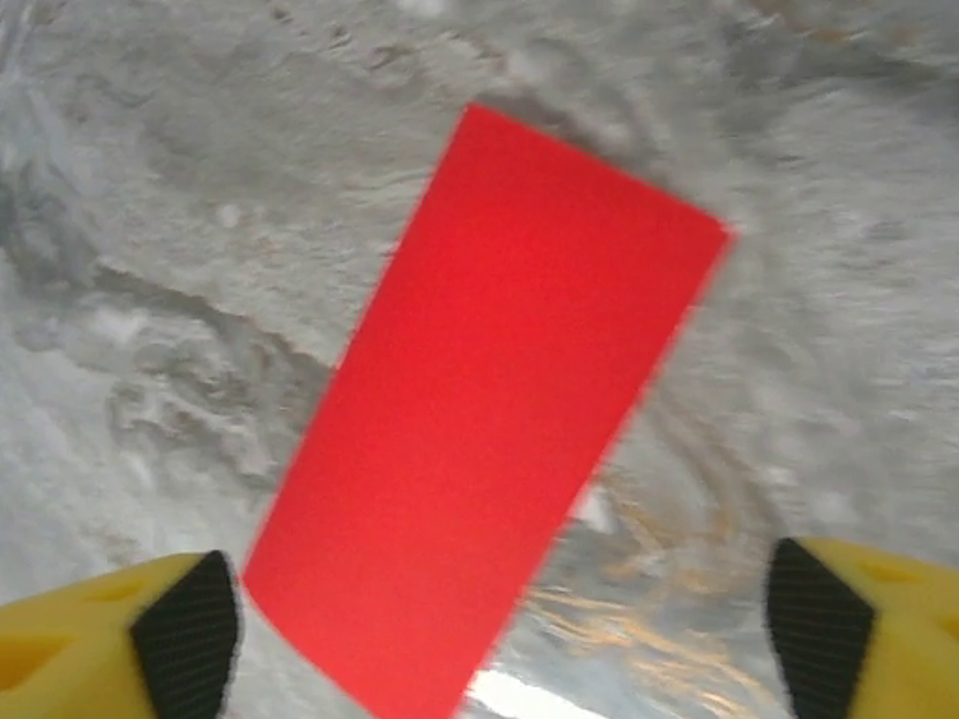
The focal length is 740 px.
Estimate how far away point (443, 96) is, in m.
0.25
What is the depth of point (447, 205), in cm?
24.2
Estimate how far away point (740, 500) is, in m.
0.19
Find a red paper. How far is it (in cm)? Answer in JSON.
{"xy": [537, 288], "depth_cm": 22.4}
